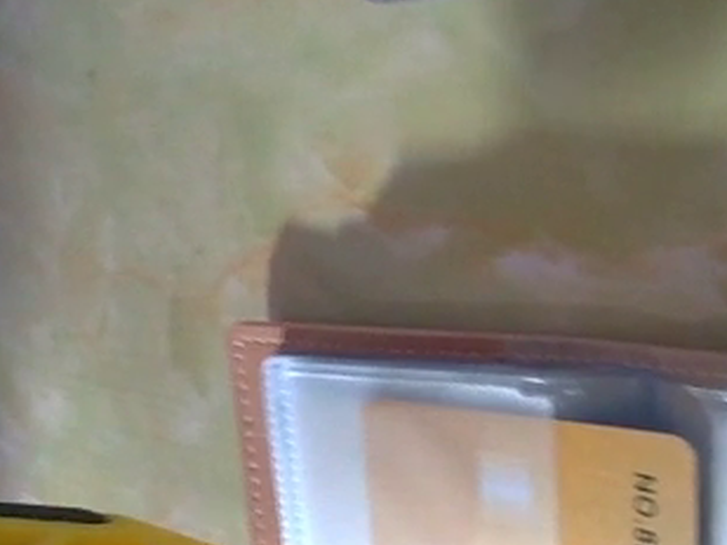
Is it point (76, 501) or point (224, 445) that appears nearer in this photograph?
point (224, 445)

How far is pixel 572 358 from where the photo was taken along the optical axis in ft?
0.408

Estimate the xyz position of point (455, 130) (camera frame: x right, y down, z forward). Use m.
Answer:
(0.014, -0.020, 0.136)

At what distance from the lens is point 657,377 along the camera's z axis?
110mm

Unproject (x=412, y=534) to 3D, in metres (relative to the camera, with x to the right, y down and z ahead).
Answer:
(0.007, 0.039, 0.135)

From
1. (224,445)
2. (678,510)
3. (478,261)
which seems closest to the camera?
(678,510)

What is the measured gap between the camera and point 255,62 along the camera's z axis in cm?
16.4

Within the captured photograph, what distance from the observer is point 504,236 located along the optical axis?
0.132 m

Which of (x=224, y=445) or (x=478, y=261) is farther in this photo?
(x=224, y=445)

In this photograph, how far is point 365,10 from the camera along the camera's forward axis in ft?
0.475

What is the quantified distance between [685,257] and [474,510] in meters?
0.046

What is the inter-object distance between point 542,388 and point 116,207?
113mm

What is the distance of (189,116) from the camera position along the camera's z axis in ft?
0.584

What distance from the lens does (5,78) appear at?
0.221 meters

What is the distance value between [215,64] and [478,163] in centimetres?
5.9

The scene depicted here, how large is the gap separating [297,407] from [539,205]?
0.172ft

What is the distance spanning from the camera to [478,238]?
0.135 meters

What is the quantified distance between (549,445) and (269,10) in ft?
0.286

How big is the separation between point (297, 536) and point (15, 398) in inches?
4.53

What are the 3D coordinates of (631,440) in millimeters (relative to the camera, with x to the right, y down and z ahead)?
(32, 20, 106)

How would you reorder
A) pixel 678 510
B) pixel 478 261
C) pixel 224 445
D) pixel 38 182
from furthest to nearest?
pixel 38 182, pixel 224 445, pixel 478 261, pixel 678 510

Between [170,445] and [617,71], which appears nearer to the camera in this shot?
[617,71]

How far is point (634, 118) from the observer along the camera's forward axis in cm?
11.5
